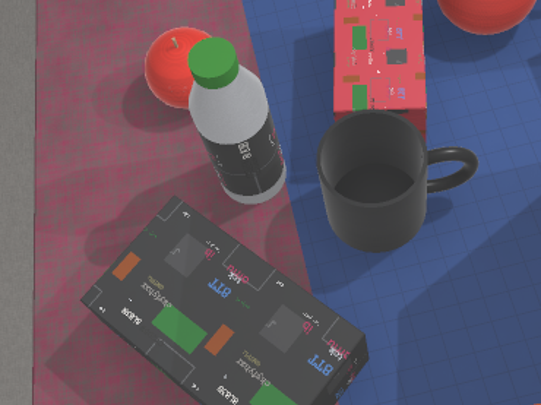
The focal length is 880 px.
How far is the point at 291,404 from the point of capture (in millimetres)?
538

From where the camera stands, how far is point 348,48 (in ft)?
2.069

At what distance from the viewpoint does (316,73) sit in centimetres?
70.9

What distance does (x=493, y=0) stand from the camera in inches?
25.36

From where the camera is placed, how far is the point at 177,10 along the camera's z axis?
75.7cm

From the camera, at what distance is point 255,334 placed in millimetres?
560

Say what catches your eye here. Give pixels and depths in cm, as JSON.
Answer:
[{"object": "mug", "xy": [379, 173], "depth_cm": 65.9}, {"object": "box", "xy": [379, 43], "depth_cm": 62.9}]

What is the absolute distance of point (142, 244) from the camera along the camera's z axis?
597 millimetres

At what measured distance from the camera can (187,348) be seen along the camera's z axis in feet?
1.844
